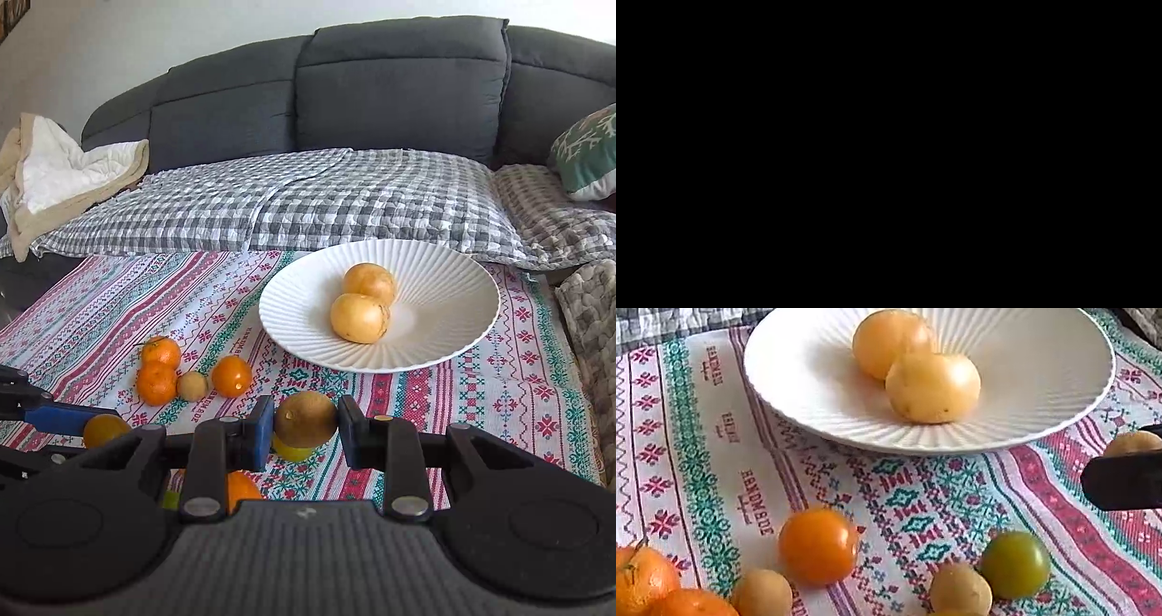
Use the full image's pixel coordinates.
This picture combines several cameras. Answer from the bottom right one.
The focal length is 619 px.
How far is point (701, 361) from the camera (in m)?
0.390
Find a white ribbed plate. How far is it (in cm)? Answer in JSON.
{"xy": [1079, 368], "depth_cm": 34.8}
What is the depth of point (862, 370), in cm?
35.7
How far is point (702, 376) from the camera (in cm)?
38.1
